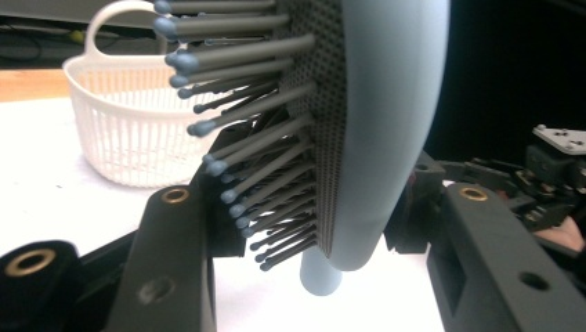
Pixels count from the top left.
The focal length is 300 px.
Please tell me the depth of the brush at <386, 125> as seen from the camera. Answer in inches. 2.2
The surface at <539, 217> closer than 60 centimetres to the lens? yep
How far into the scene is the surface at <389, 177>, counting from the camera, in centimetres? 6.6
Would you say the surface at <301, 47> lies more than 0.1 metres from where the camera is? nope
